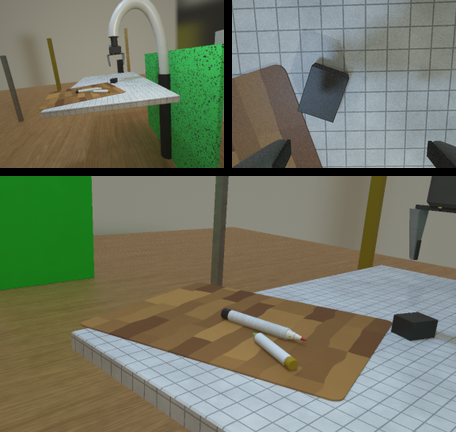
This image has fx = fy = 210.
closer: the block at [323, 92] or the point at [296, 128] = block at [323, 92]
measured depth of the point at [363, 100] (millimeters) = 236
the point at [272, 18] depth estimate (millimeters) = 217
lens-to-point at [251, 91] distance (millimeters) = 231
